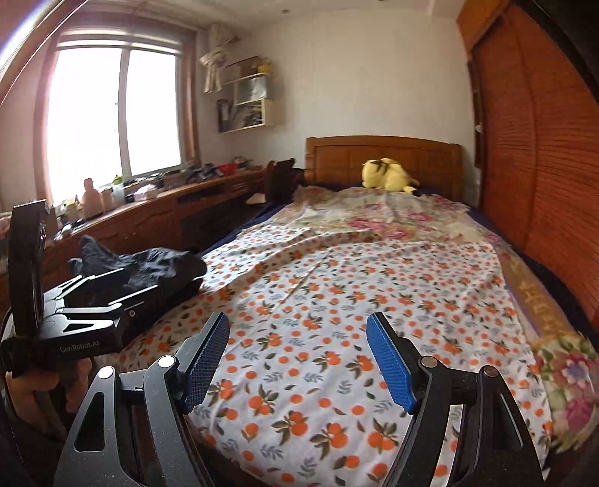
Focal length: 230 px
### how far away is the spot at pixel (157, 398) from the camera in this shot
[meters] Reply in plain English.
Estimated at 0.06 metres.

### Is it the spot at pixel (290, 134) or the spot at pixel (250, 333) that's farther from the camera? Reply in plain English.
The spot at pixel (290, 134).

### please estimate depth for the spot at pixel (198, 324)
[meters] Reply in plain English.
Roughly 0.46 metres.

